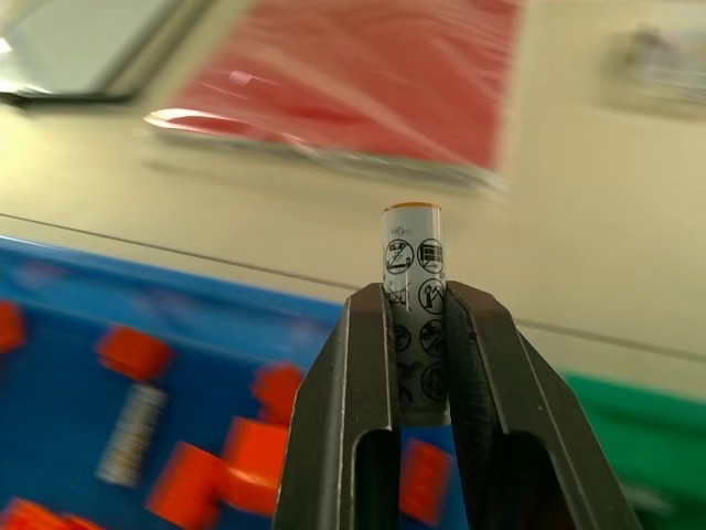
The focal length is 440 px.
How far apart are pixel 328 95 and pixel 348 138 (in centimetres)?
5.3

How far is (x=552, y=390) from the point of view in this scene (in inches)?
2.44

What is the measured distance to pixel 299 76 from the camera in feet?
1.17

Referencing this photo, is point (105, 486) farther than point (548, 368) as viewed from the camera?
Yes

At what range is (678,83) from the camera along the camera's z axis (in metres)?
0.33

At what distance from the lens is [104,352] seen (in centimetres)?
23.2

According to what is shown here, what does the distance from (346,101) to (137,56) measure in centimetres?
24.2

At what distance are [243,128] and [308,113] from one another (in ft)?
0.17

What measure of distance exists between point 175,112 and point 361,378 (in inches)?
13.92

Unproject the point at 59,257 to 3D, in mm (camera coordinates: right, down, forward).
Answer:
(-154, -3, 229)

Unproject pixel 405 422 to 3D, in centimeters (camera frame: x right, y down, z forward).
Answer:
(1.1, 3.0, 8.2)

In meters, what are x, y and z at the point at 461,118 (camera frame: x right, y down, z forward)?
(0.084, -0.107, 0.318)

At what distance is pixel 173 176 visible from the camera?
13.21 inches

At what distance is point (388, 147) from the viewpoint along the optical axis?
0.30 meters

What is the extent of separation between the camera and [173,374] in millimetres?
233

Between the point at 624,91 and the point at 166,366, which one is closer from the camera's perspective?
the point at 166,366

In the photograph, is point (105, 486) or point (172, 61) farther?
point (172, 61)

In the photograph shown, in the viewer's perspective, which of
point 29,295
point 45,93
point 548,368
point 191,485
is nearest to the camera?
point 548,368

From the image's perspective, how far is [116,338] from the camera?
23.7 cm

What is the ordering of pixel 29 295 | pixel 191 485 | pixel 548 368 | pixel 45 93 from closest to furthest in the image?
pixel 548 368 < pixel 191 485 < pixel 29 295 < pixel 45 93

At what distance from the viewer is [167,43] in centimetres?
43.6

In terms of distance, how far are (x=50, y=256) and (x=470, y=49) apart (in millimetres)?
342
